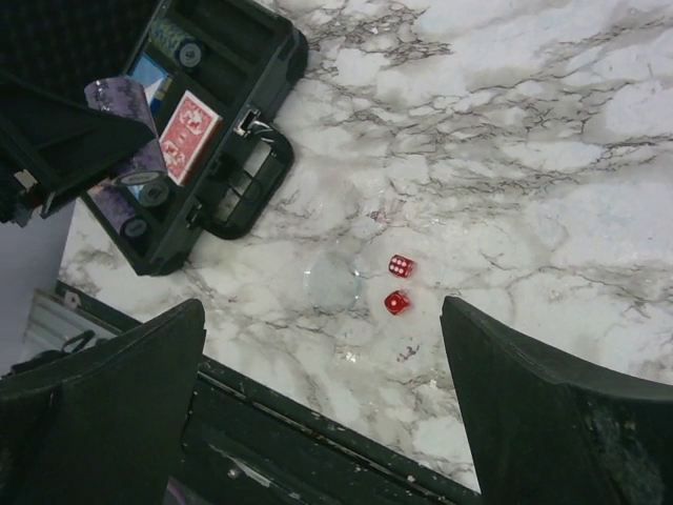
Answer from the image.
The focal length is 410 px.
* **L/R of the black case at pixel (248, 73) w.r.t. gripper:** left
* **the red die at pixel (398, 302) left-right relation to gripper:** right
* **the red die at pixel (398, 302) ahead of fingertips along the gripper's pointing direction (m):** 0.128
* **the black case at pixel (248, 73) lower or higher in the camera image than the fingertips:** higher
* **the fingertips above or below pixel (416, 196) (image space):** below
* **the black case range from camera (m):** 0.434
